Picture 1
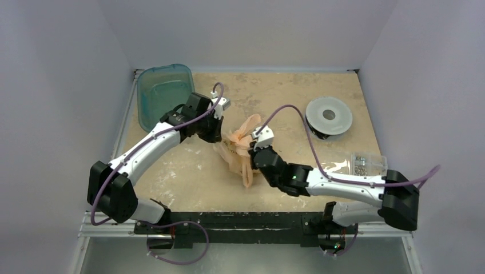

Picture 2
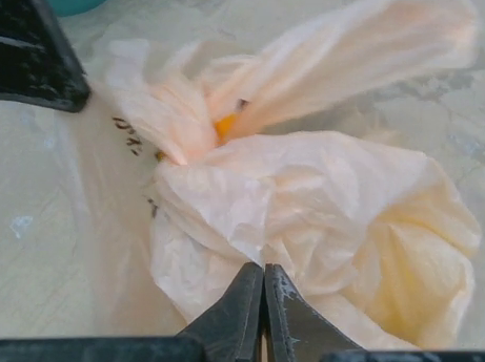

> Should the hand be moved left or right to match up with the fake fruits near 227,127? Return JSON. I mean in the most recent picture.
{"result": "left"}
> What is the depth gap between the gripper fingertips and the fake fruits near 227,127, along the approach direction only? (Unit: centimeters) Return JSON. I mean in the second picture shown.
{"result_cm": 7.7}
